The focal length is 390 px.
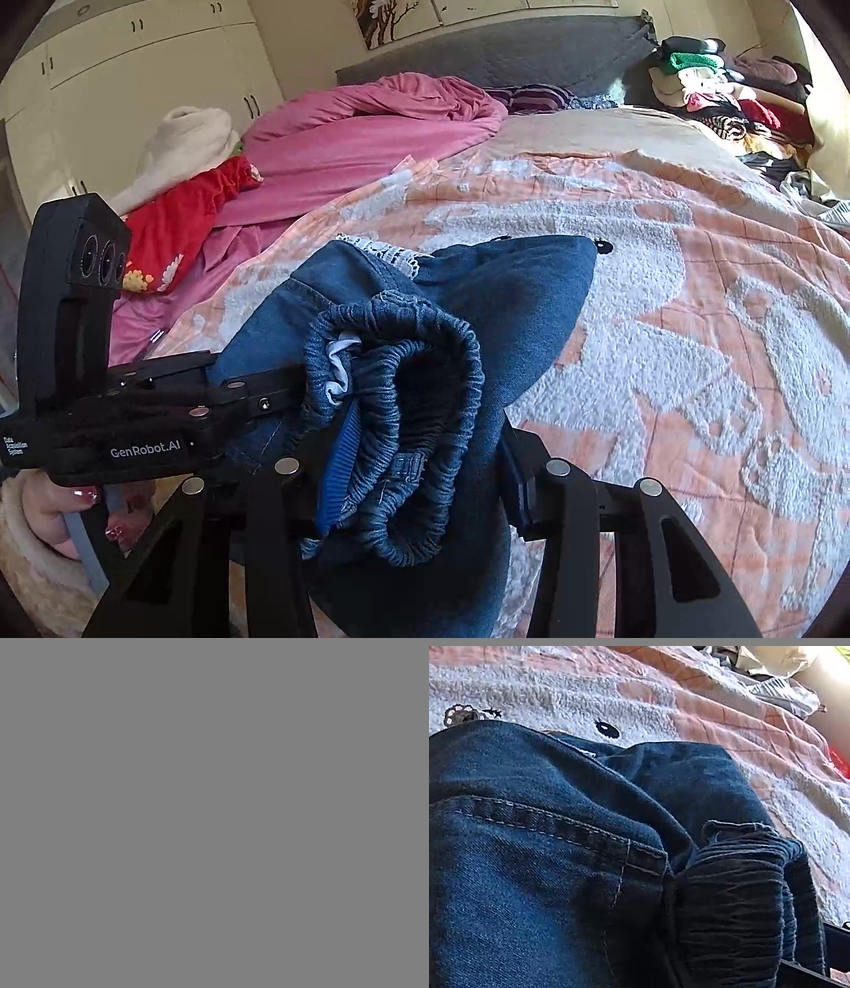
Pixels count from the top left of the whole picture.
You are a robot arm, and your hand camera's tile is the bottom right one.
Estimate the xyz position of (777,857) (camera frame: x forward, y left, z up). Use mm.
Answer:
(123, -46, -12)

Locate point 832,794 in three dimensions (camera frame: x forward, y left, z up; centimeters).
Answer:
(45.6, -24.5, 3.1)

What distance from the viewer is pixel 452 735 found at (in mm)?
128

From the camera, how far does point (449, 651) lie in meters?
0.393

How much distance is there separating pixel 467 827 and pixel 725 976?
0.085 m

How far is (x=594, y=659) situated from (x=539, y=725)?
0.255 m

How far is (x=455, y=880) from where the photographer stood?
0.088 m

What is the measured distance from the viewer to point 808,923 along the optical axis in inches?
4.93

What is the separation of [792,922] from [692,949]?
3.8 cm

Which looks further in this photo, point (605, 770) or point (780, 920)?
point (605, 770)

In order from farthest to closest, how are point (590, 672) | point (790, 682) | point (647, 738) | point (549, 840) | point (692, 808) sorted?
point (790, 682) > point (590, 672) > point (647, 738) > point (692, 808) > point (549, 840)

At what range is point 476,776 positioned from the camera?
0.371ft

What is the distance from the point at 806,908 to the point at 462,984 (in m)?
0.111

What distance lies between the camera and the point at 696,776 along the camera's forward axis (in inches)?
8.22

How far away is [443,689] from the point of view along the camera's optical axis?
1.041ft

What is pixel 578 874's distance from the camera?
110mm

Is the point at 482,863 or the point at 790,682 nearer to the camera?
the point at 482,863
